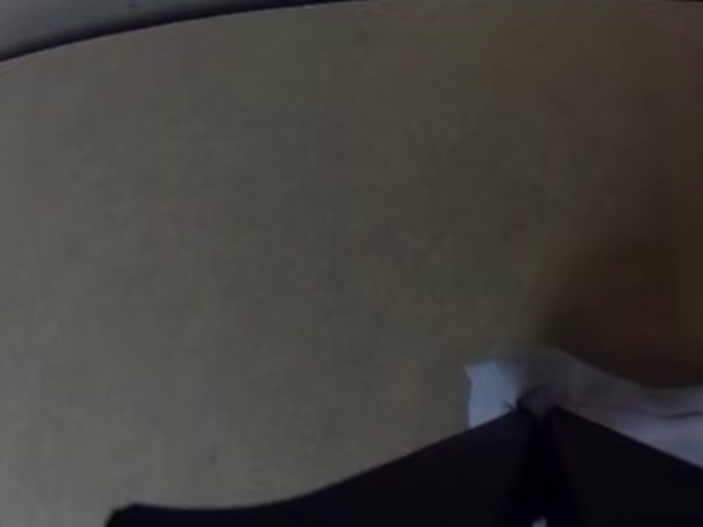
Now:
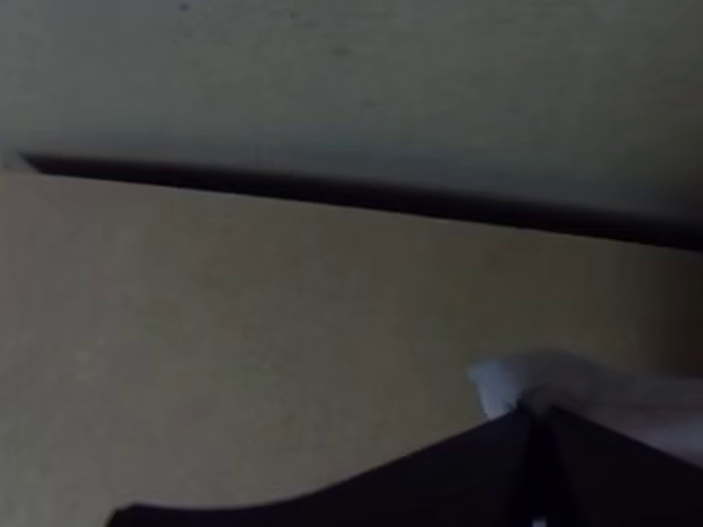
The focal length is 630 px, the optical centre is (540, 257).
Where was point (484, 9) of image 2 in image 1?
out of view
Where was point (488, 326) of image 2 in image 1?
[348, 102]
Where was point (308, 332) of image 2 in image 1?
[167, 146]
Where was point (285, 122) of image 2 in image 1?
out of view
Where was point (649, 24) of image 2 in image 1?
out of view
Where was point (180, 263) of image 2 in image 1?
[57, 114]
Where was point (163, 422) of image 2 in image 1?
[38, 275]
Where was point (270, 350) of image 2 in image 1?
[132, 174]
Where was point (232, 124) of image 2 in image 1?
out of view
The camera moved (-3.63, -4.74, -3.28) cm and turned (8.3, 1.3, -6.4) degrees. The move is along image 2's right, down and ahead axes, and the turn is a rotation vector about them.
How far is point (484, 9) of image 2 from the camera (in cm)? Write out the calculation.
In image 1: out of view, so can't triangulate
Estimated depth: about 15.2 cm
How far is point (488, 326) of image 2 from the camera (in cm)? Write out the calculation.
In image 1: (348, 102)
Lens distortion: too large to triangulate
Estimated depth: about 20.1 cm
